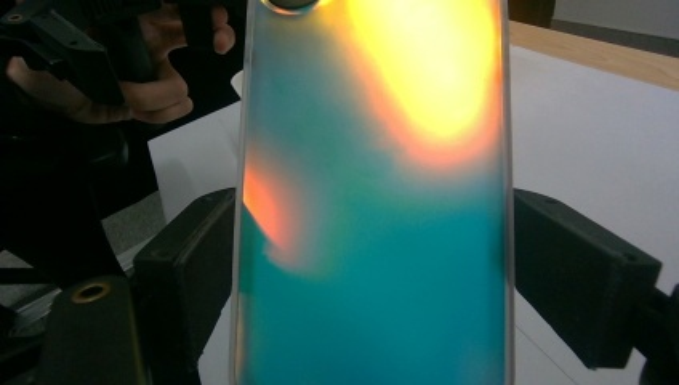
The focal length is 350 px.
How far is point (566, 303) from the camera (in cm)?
7.4
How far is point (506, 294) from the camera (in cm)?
7.7
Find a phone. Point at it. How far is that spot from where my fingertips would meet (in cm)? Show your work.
Where the fingertips would meet: pixel (366, 219), depth ≈ 11.2 cm
Phone: pixel (377, 241), depth ≈ 7.8 cm
Ahead = object depth - fingertip depth = 7.8 - 11.2 = -3.4 cm
Right of the fingertips ≈ 0.0 cm
Down from the fingertips ≈ 0.2 cm
Distance = √(ahead² + right² + down²) = √((-3.4)² + 0.0² + 0.2²) = 3.4 cm
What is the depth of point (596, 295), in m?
0.067
